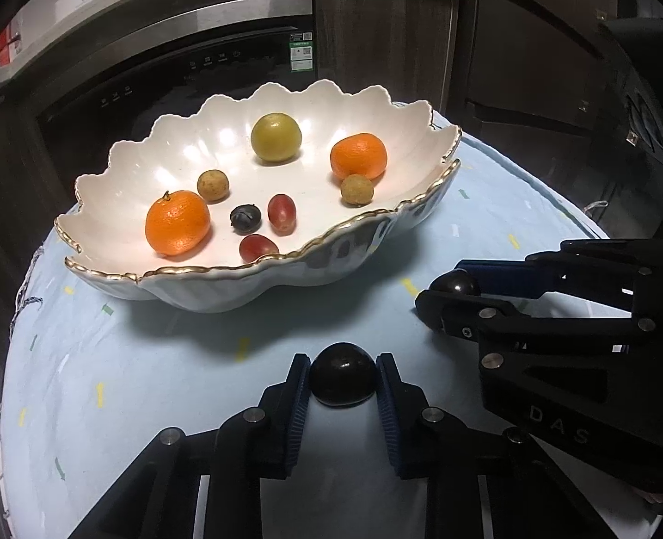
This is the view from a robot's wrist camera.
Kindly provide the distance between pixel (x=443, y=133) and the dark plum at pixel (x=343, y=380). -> 6.4 inches
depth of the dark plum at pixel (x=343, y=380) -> 4.0 inches
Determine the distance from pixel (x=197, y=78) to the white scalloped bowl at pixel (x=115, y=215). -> 15.4 inches
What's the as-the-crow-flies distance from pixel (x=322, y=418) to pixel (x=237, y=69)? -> 21.9 inches
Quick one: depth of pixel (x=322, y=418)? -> 4.2 inches
